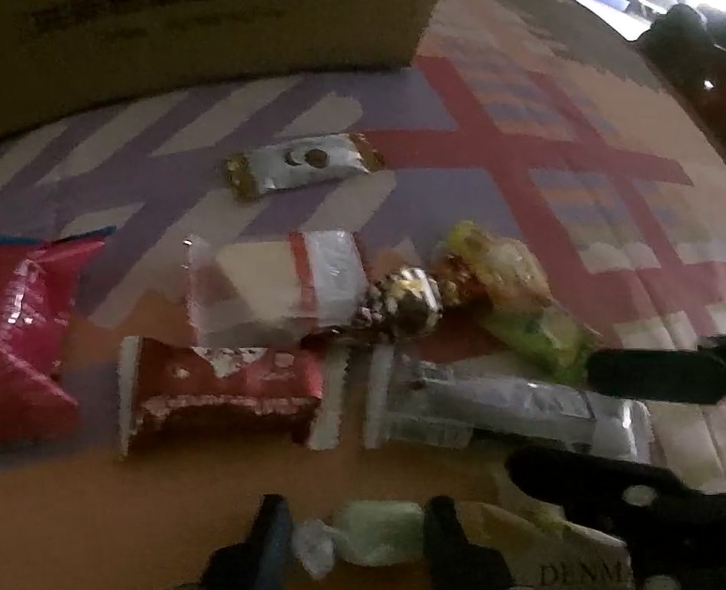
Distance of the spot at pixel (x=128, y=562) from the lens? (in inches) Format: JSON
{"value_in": 4.0}
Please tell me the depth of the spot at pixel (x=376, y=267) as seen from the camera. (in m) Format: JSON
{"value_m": 0.168}
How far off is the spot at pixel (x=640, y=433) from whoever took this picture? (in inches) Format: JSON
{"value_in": 5.9}
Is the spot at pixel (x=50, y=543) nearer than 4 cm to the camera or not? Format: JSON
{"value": false}
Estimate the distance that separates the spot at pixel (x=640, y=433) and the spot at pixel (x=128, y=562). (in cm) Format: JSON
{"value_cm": 17.7}
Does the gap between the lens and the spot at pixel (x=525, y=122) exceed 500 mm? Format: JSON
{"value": false}
